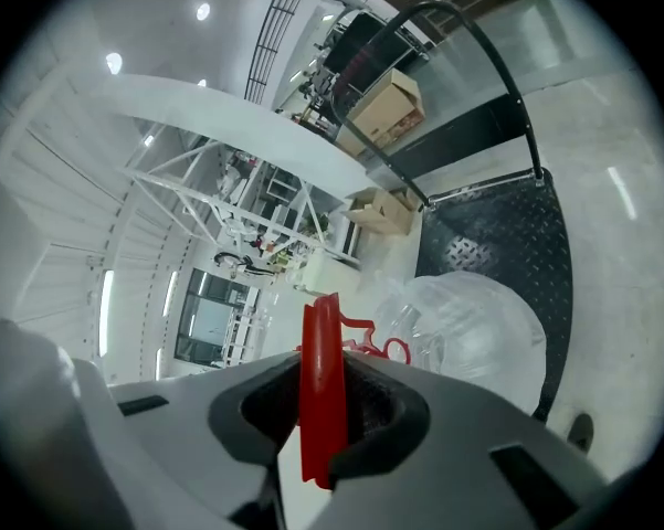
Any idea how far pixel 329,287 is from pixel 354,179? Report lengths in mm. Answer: 835 mm
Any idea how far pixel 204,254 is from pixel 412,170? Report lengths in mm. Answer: 6138 mm
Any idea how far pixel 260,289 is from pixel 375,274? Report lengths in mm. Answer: 4715 mm
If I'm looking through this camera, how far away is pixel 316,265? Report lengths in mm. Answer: 1155 mm
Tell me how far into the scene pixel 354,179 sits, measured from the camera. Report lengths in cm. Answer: 117.9 cm
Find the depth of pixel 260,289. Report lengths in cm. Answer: 506.4 cm
